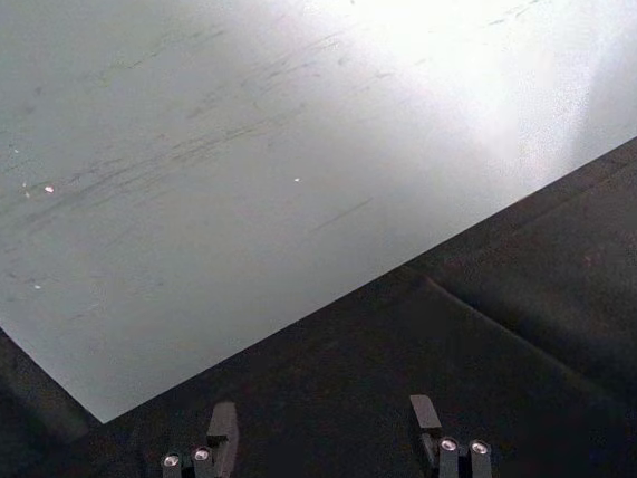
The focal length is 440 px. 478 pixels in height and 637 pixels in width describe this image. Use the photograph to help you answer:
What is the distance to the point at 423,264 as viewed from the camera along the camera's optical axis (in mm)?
434

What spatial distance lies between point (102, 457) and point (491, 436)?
30.4 cm

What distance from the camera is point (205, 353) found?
0.729 m

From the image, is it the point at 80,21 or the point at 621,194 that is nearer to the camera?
the point at 621,194

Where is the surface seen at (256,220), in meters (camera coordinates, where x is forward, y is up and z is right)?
(0.692, 0.029, -0.099)

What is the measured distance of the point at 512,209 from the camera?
459 mm

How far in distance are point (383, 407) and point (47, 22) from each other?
58.2 centimetres

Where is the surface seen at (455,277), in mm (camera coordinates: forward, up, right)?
(397, -35, 123)

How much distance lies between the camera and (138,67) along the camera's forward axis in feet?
1.883

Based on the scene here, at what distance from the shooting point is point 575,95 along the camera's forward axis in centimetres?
84.3

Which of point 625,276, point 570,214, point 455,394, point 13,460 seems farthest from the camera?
point 13,460

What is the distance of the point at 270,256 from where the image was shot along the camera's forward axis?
718mm

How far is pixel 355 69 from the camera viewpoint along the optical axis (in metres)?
0.677

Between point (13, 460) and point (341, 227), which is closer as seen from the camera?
point (13, 460)

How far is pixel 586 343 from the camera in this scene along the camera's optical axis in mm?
293

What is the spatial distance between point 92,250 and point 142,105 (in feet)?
0.715

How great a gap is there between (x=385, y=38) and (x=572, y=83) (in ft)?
1.325

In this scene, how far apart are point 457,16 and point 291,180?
376mm

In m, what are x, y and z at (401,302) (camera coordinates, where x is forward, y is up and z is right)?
(0.395, -0.056, 0.074)

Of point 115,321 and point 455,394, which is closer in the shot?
point 455,394

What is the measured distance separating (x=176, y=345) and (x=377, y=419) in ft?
1.616

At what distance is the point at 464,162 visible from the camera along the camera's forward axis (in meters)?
0.798

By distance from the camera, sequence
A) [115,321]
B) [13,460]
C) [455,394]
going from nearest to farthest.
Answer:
[455,394], [13,460], [115,321]
